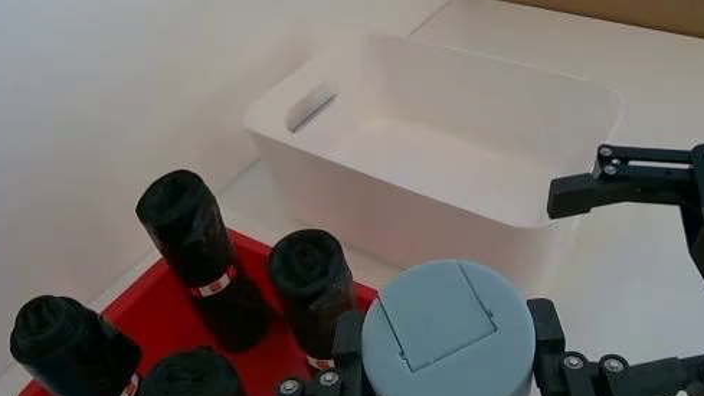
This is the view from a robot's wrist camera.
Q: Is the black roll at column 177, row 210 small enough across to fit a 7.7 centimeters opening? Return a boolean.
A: True
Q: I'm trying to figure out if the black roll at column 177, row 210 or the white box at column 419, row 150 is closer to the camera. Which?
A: black roll
